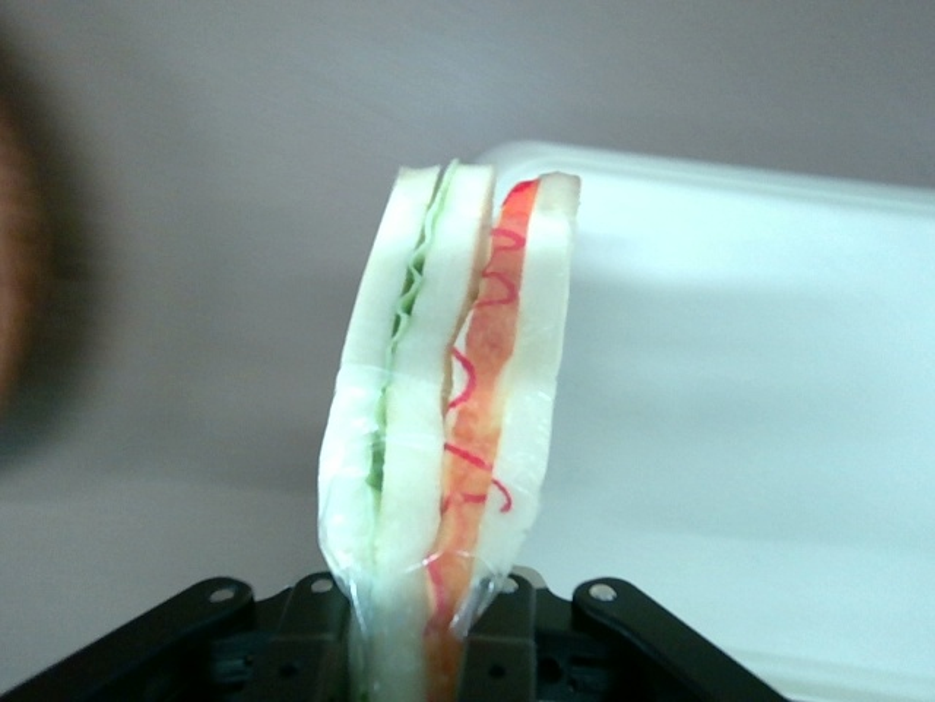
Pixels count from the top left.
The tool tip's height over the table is 12.7 cm.
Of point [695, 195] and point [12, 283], point [695, 195] is lower.
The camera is 26.7 cm above the table.
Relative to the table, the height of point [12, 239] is 3.8 cm.
